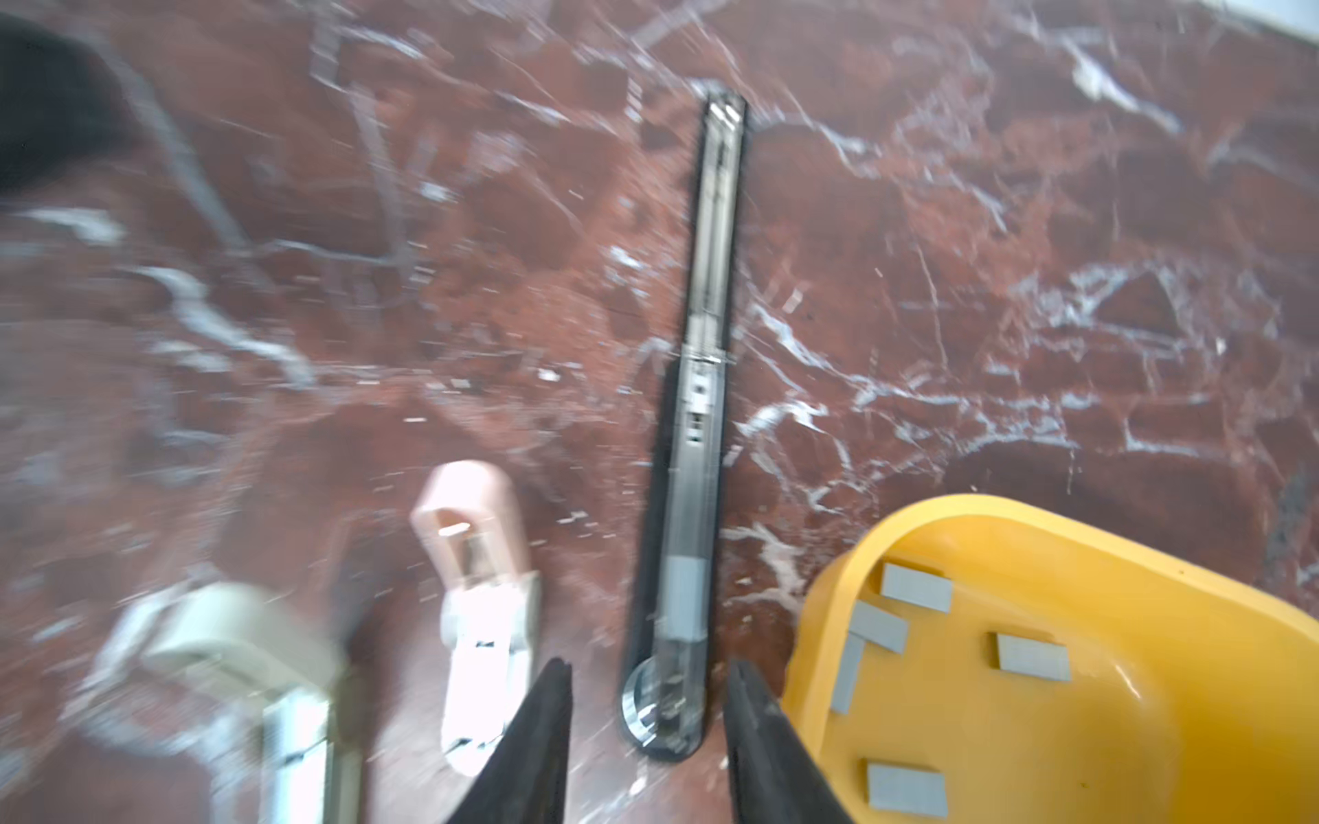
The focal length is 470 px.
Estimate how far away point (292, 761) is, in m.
0.161
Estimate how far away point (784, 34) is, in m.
0.294
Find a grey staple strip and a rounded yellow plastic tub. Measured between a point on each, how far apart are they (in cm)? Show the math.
Grey staple strip: pixel (909, 585), depth ≈ 18.8 cm
Rounded yellow plastic tub: pixel (1179, 728), depth ≈ 17.0 cm
Offset across the image ≈ 9.9 cm
Depth offset = 18.8 - 17.0 = 1.8 cm
Distance = √(offset across the image² + depth offset²) = √(9.9² + 1.8²) = 10.1 cm
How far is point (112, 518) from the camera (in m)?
0.206
